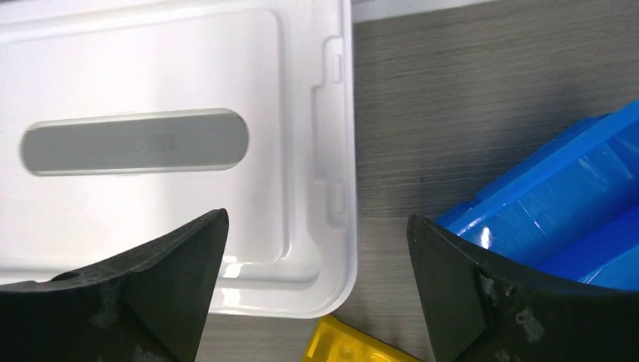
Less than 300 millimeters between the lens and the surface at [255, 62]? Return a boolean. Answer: True
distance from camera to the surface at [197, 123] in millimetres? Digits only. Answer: 201
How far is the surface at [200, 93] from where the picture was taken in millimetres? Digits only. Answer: 200
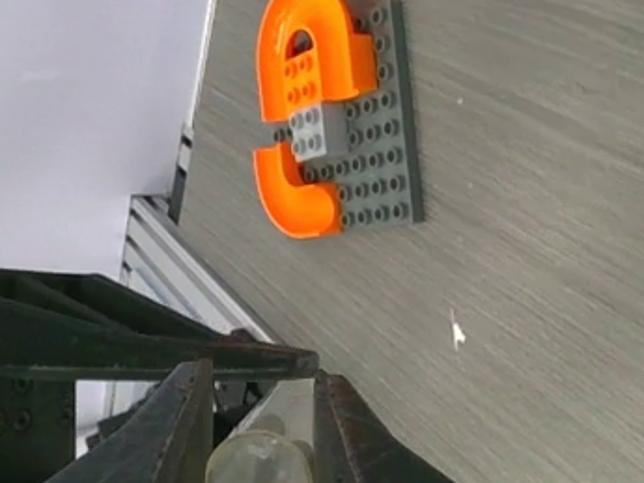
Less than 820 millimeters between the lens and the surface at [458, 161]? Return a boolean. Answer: True
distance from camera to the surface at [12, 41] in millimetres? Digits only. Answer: 640
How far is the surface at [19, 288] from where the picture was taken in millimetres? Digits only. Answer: 194
